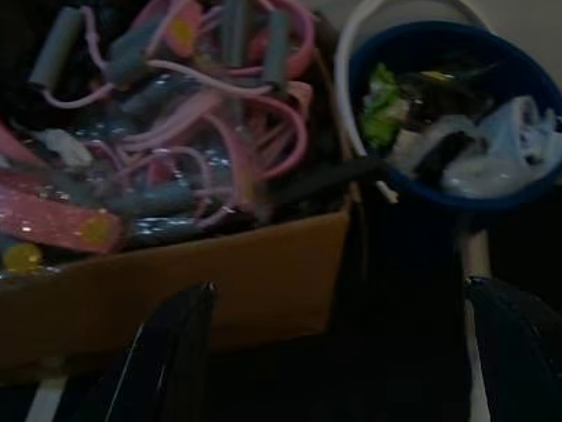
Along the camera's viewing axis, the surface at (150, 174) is 24.7 inches out.
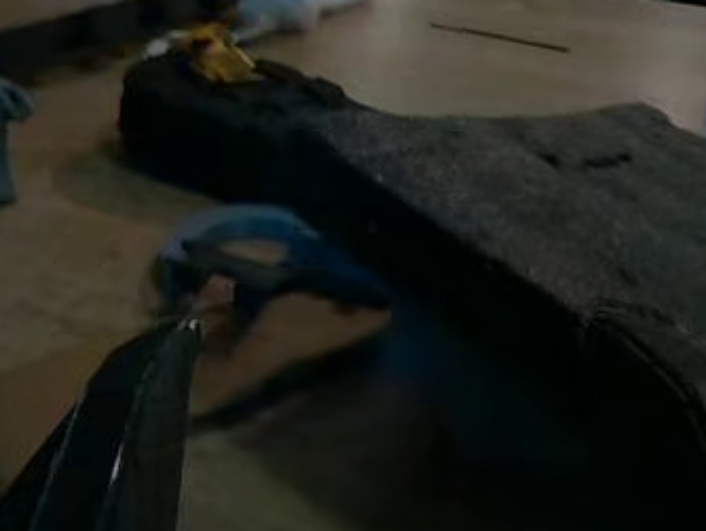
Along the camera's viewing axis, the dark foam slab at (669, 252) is 8.0 inches out.
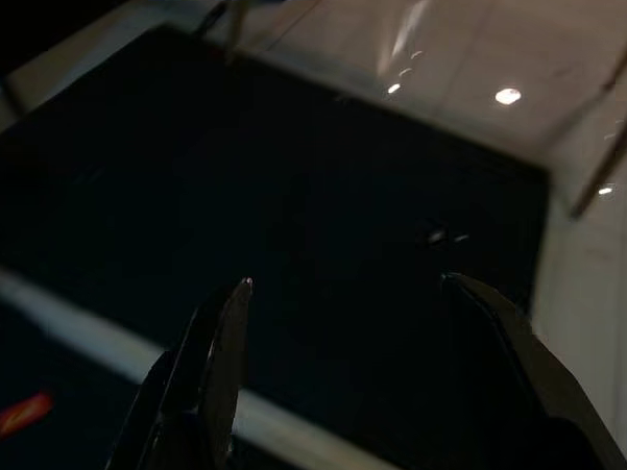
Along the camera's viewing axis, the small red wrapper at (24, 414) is 29.2 inches out.
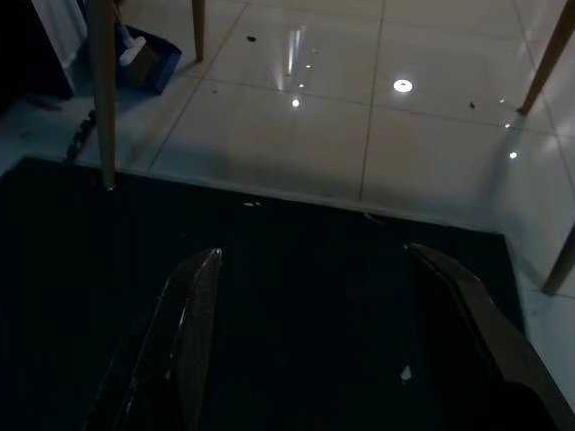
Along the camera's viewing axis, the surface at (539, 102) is 52.6 inches out.
